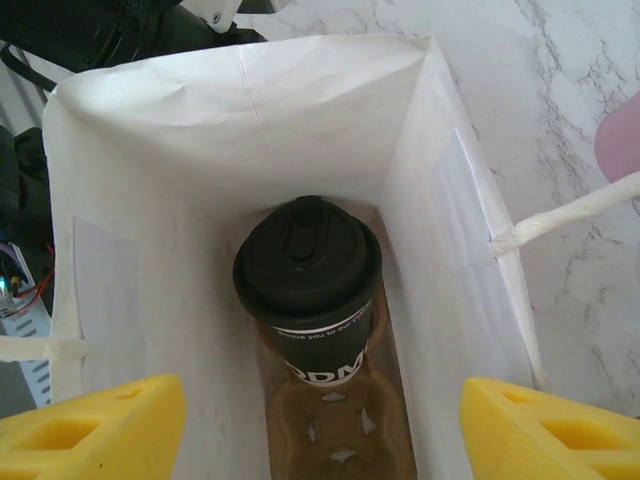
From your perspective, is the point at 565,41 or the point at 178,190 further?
the point at 565,41

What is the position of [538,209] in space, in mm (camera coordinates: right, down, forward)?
(203, -31, 365)

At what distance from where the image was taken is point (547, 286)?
350 millimetres

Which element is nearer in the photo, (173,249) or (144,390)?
(144,390)

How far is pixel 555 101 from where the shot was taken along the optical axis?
1.263 feet

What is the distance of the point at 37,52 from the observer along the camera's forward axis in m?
0.170

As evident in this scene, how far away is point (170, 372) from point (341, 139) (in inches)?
4.70

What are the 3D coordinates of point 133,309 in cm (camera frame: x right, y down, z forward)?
(-6.8, 2.4, 14.4)

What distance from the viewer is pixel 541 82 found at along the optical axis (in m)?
0.390

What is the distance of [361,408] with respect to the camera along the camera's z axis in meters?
0.333

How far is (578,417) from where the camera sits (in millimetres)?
70

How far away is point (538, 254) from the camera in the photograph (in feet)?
1.169

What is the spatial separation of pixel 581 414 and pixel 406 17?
0.441 m

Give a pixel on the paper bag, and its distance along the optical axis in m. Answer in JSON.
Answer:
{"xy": [250, 90], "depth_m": 0.127}

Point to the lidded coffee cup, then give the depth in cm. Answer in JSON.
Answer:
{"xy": [308, 275], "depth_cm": 21.7}

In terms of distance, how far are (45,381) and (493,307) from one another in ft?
1.360

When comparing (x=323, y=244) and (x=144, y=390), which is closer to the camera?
(x=144, y=390)

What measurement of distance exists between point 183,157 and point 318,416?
259 millimetres

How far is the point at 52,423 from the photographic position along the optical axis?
0.230 ft
